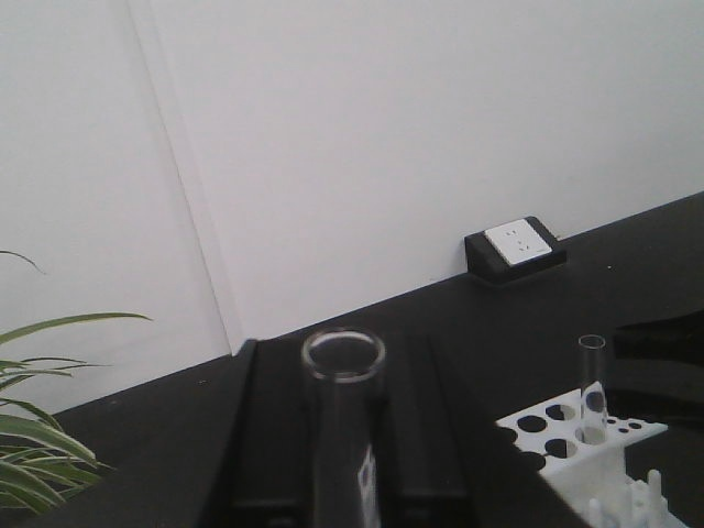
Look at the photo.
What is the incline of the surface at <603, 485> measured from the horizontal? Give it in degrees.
around 83 degrees
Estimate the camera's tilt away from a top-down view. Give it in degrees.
around 69 degrees
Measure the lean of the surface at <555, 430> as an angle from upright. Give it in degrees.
around 90 degrees
